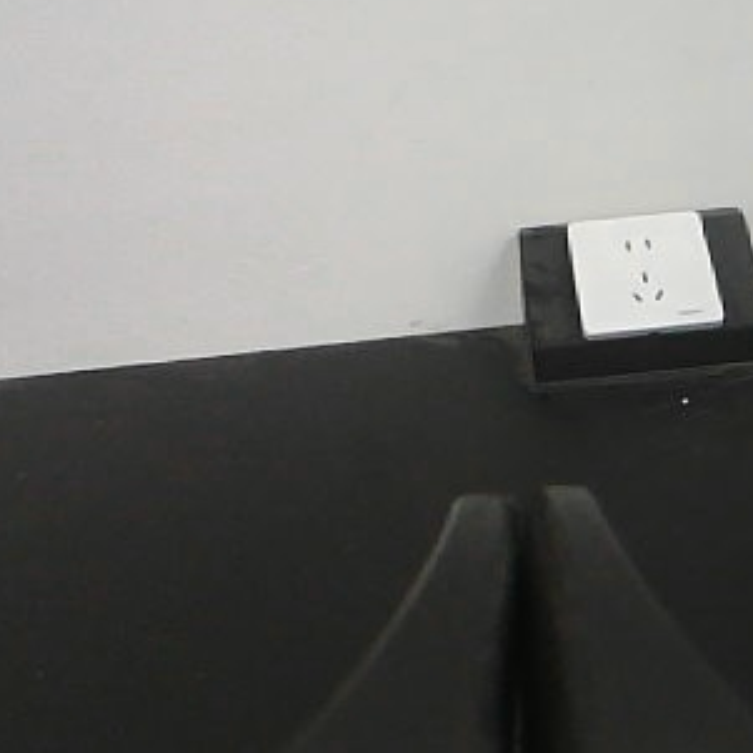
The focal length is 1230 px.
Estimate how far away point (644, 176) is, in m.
0.793
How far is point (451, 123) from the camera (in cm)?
77.1
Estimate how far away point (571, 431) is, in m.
0.683
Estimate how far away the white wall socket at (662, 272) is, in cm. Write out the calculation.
Real span ~ 8.5 cm
Endpoints: (575, 282), (712, 267)
Apparent span = sqrt((712 - 575)**2 + (282 - 267)**2) = 138 px
Distance from the camera = focal length * real span / apparent span = 1230 * 8.5 / 138 = 75.8 cm
